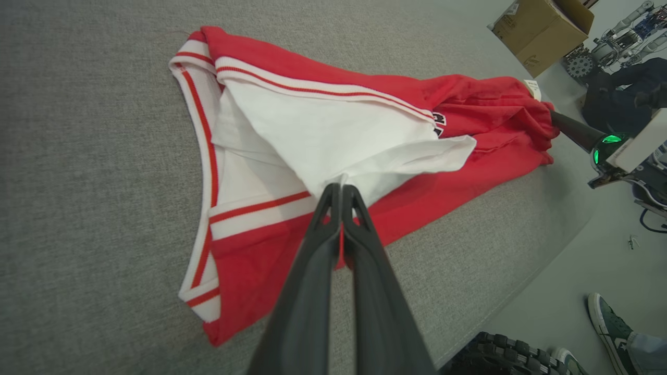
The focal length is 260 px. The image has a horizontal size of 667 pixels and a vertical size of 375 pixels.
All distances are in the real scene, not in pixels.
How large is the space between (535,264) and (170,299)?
31.0 cm

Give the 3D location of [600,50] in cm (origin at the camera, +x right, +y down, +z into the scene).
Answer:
(201.2, -97.2, 178.6)

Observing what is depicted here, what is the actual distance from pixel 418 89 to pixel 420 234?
0.431 ft

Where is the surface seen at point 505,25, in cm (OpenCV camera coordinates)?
(66.6, -59.7, 95.4)

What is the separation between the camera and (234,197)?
0.134 m

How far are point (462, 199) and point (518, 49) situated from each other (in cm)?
108.1

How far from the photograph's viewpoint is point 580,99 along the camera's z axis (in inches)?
68.31

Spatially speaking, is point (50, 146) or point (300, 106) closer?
point (50, 146)

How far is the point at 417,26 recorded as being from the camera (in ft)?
1.092

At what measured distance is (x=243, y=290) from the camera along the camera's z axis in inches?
4.73

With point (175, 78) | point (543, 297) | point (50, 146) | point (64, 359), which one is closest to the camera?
point (64, 359)

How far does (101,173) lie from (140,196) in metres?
0.020

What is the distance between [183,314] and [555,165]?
17.36 inches

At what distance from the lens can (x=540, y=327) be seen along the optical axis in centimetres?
57.4

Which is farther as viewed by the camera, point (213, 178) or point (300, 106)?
point (300, 106)

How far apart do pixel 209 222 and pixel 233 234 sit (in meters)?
0.013

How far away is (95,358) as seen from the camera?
90 mm

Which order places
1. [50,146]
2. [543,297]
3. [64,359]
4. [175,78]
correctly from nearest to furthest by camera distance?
[64,359] < [50,146] < [175,78] < [543,297]

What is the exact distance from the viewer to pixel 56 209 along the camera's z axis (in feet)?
0.328

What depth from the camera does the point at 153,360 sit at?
0.322 ft

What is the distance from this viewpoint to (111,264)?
102 mm

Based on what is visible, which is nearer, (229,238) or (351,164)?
(229,238)

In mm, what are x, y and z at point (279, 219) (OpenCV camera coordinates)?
(-30, 22, 141)
